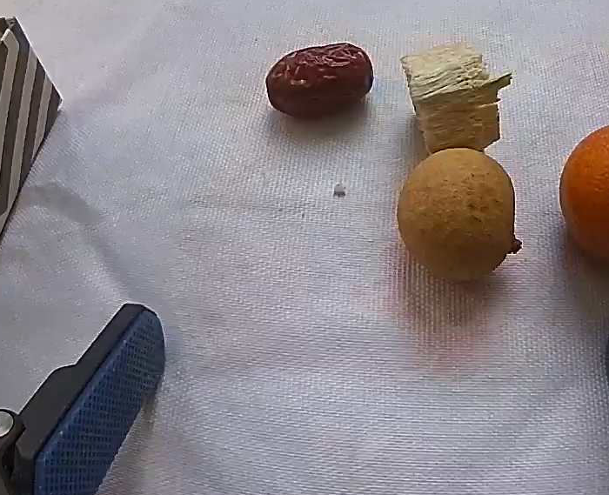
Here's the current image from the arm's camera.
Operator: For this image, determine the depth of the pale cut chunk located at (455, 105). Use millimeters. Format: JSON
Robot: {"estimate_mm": 112}
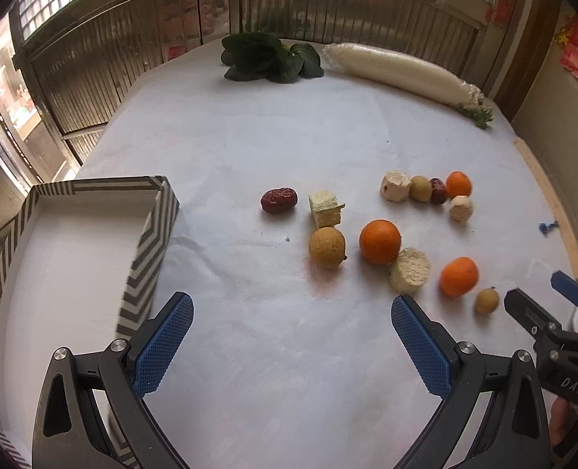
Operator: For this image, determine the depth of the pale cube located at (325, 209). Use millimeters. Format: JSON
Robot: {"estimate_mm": 165}
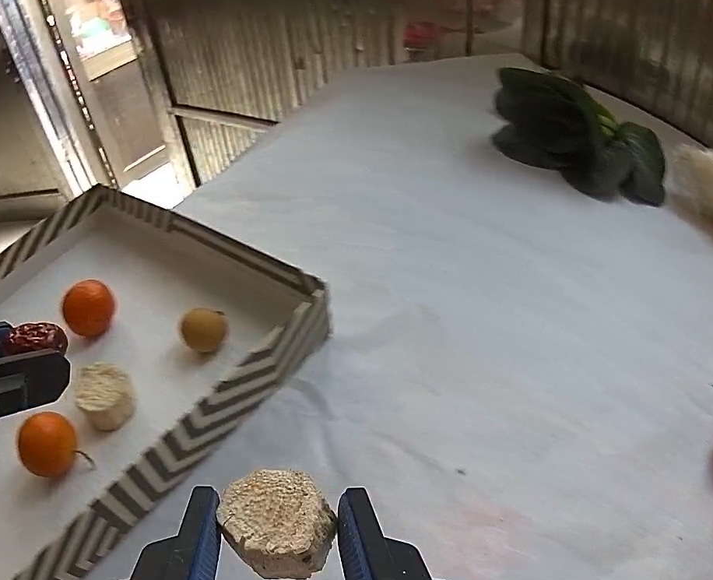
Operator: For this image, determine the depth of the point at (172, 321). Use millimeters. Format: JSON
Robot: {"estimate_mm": 263}
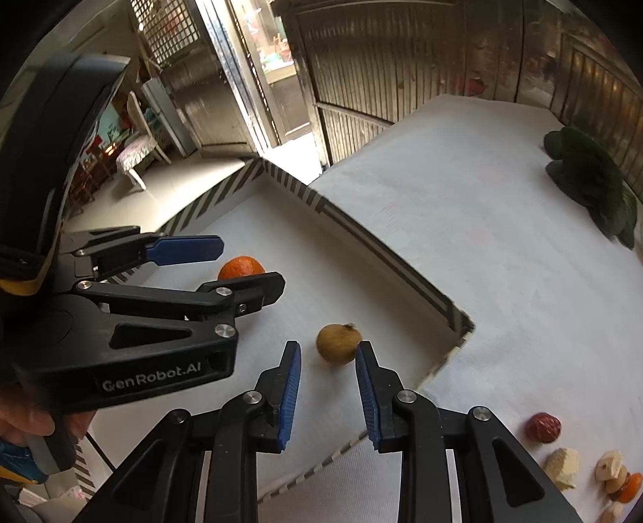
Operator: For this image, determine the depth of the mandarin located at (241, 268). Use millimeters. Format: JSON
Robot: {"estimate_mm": 152}
